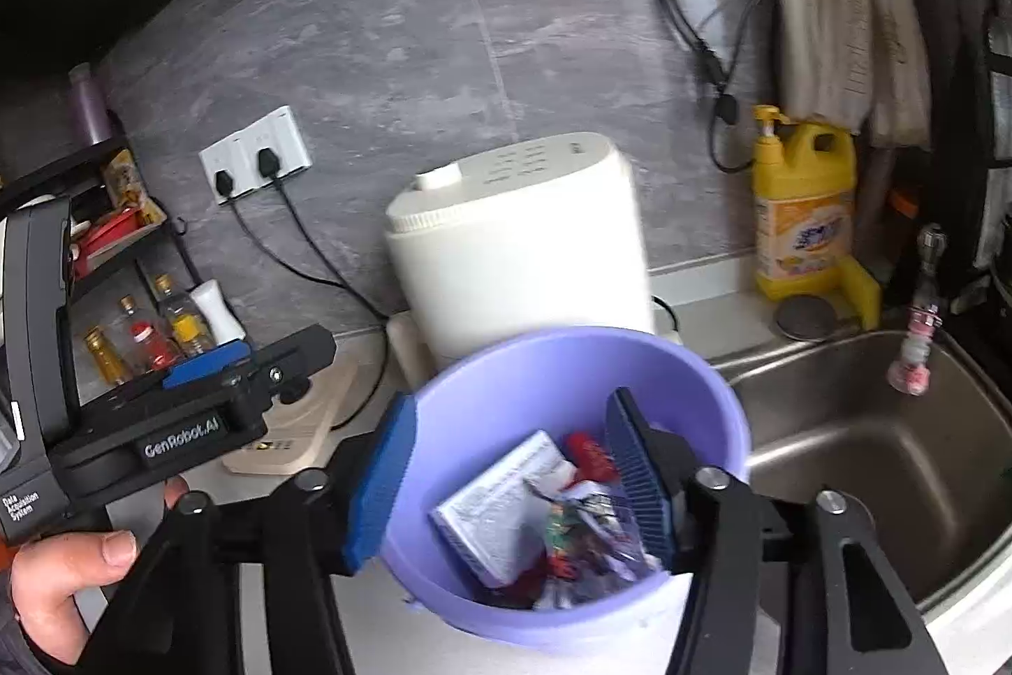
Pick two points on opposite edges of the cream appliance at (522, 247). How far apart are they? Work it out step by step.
Actual span ≈ 18.6 cm
Edges: (395, 269), (640, 227)
Span in pixels = √((640 - 395)² + (269 - 227)²) = 249 px
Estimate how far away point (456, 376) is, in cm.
27.3
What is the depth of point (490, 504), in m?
0.237
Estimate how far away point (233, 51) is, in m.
0.419
